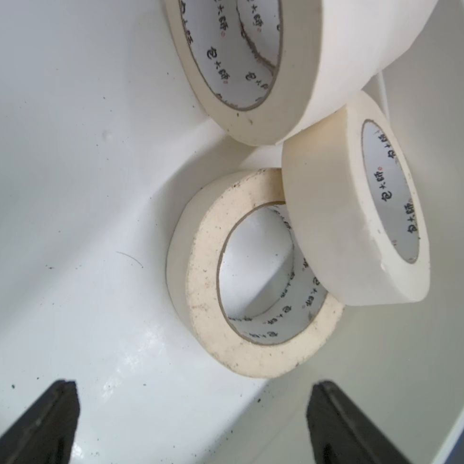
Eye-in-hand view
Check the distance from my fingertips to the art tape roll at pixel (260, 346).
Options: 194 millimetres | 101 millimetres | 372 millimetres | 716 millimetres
101 millimetres

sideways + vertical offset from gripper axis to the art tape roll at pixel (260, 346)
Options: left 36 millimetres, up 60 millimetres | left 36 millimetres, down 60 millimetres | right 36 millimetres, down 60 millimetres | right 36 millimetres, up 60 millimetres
right 36 millimetres, down 60 millimetres

